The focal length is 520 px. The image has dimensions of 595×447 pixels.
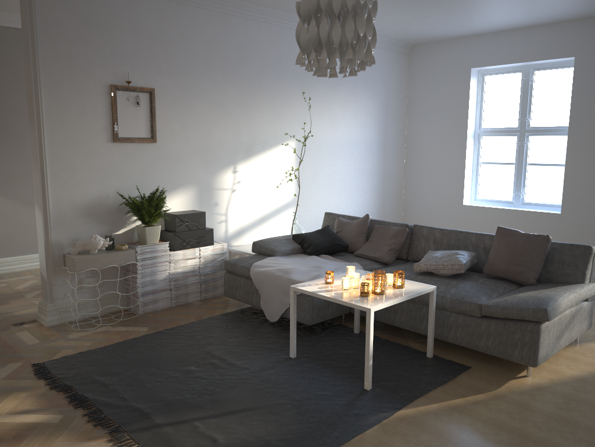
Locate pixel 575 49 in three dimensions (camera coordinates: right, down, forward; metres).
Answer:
(3.01, -1.97, 5.58)

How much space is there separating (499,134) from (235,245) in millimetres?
3661

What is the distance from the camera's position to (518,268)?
12.3 ft

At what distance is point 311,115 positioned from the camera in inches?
232

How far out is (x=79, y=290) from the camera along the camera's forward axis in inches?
168

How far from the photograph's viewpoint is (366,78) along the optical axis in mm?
6501

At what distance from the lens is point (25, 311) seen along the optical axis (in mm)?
4465

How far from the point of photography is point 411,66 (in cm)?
704

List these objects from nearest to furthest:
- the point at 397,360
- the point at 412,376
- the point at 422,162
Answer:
the point at 412,376, the point at 397,360, the point at 422,162

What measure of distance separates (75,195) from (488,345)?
10.8ft

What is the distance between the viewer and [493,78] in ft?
21.4

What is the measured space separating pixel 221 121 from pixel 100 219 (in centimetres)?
151

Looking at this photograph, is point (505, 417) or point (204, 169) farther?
point (204, 169)

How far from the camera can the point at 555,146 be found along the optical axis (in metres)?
6.07

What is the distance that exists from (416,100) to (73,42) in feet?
14.9

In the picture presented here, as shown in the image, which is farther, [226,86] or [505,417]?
[226,86]

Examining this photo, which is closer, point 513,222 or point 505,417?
point 505,417

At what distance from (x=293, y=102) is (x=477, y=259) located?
2.69 meters

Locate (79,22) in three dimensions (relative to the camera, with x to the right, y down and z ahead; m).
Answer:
(-1.69, -1.63, 4.01)

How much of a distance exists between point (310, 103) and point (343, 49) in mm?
3812

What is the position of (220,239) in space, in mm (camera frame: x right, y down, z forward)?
(-778, 79, 5208)

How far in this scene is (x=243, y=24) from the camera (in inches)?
200

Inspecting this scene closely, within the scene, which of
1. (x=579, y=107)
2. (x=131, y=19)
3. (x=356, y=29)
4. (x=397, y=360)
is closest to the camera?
(x=356, y=29)
